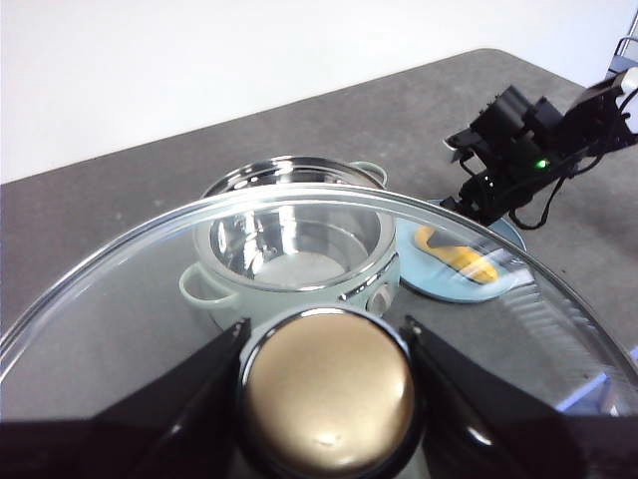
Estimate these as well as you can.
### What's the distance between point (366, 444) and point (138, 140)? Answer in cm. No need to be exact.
roughly 92 centimetres

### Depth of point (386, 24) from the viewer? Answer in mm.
Its depth is about 1032 millimetres.

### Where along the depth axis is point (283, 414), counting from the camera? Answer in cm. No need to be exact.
It's about 9 centimetres away.

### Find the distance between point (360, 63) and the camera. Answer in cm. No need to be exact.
It's 106 centimetres away.

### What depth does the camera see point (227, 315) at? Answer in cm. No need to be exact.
47 centimetres, roughly.

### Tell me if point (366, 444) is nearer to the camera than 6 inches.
yes

